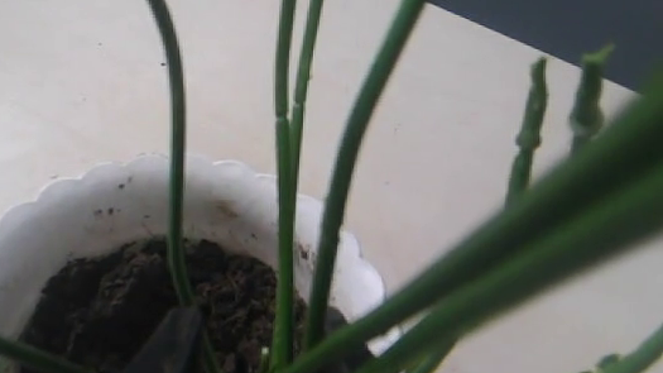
Query: Does moving the pot located at (109, 195) to the image centre require increasing its x-coordinate?
Result: yes
Query: Cutting the print down the middle and keeping only the left piece, would you still have most of the soil located at (126, 315)?
Result: yes
